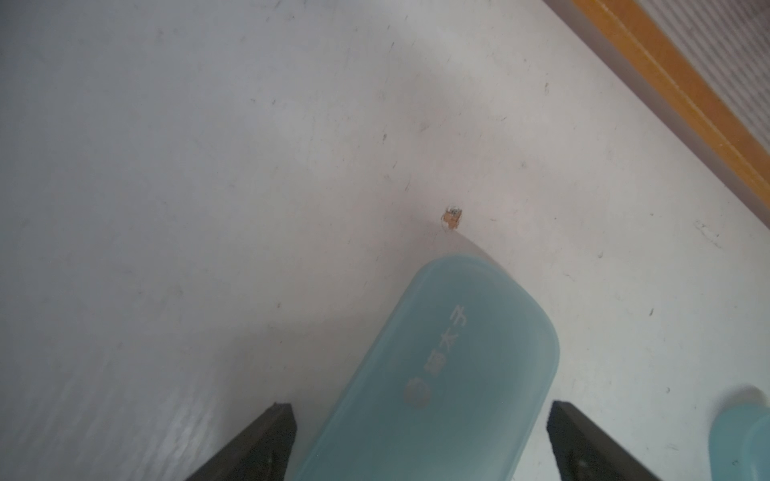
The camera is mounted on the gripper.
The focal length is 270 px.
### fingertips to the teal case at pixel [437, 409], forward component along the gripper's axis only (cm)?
1.1cm

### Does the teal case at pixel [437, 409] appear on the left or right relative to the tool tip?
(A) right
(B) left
A

